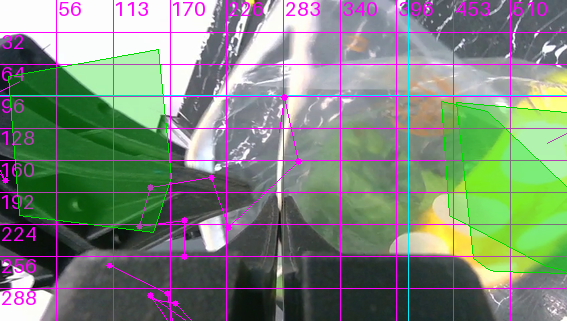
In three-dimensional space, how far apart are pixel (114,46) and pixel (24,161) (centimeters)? Approx. 56 cm
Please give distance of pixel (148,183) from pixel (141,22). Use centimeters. Approx. 56 cm
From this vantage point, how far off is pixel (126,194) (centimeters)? Approx. 14 cm
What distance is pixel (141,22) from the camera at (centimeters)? Approx. 57 cm
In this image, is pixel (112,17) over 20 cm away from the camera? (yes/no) Yes
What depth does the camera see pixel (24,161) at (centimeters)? Approx. 10 cm
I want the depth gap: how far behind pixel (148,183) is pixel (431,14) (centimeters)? Approx. 22 cm
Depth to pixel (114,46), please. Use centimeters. Approx. 56 cm
